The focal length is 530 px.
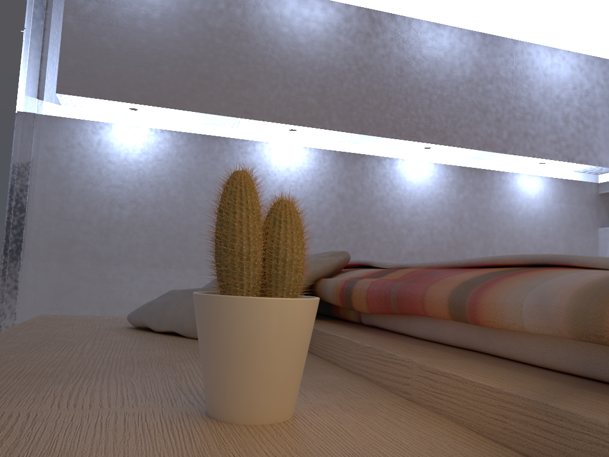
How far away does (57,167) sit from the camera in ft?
9.78

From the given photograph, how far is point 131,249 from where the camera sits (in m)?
3.06

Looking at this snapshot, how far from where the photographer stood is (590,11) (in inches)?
143

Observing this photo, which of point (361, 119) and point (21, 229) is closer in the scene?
point (21, 229)

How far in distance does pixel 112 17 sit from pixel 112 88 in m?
0.40

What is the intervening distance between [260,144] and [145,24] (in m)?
0.95

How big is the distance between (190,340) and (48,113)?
2319 mm

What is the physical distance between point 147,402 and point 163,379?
14cm

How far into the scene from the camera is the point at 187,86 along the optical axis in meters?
3.01

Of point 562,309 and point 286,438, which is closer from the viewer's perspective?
point 286,438

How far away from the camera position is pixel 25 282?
2884mm

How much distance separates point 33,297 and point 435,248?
253 cm

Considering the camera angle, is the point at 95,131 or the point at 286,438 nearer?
the point at 286,438

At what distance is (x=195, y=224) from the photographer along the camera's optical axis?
10.4 feet

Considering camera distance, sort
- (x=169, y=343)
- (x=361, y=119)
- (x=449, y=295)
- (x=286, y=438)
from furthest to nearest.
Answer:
(x=361, y=119) > (x=169, y=343) > (x=449, y=295) > (x=286, y=438)

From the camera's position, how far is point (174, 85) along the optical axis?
2.99 metres

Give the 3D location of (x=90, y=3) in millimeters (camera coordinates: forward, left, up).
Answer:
(2887, 1170, 1232)

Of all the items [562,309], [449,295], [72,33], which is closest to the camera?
[562,309]

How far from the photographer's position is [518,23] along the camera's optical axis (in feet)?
12.3

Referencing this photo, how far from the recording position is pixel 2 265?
2.85 m

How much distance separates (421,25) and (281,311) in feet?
11.1

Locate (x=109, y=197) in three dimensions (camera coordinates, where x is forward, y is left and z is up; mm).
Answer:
(3049, 1129, 180)

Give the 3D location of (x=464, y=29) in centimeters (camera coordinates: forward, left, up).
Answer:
(360, -109, 136)
